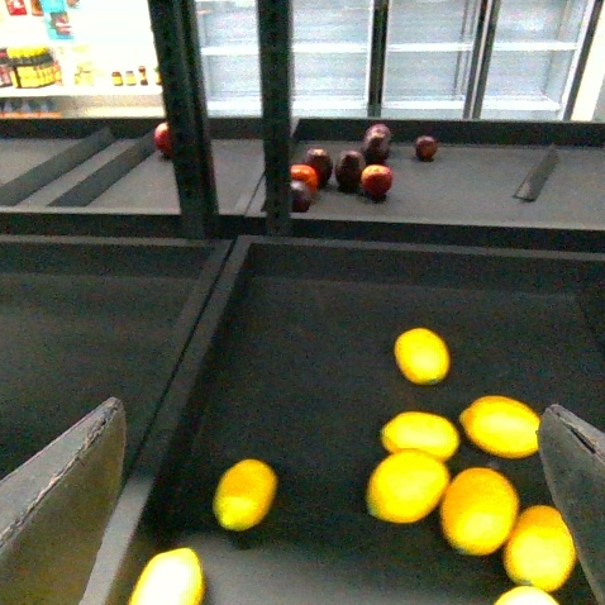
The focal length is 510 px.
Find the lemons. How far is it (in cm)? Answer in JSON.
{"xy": [247, 494], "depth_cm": 51.4}
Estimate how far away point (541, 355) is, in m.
0.741
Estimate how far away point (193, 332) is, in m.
0.687
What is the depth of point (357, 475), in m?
0.573
